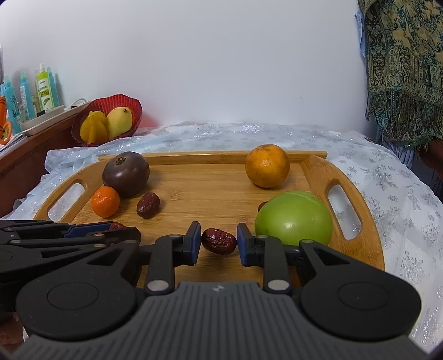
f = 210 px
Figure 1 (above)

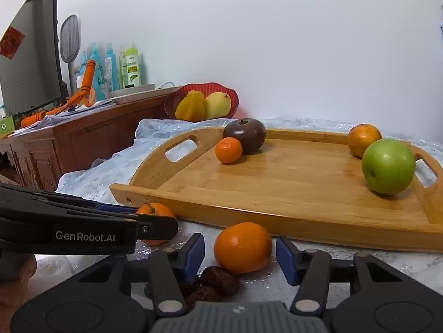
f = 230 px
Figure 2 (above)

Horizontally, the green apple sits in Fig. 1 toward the right.
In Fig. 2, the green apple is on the right.
